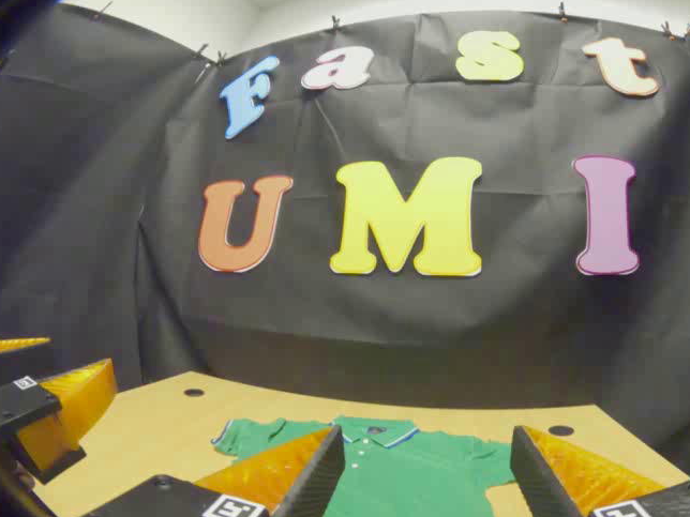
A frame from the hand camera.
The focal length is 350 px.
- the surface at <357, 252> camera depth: 81.0 centimetres
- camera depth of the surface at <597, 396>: 58.8 centimetres
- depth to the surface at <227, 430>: 57.4 centimetres
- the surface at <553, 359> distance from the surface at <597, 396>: 18.0 centimetres
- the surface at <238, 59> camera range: 119.7 centimetres
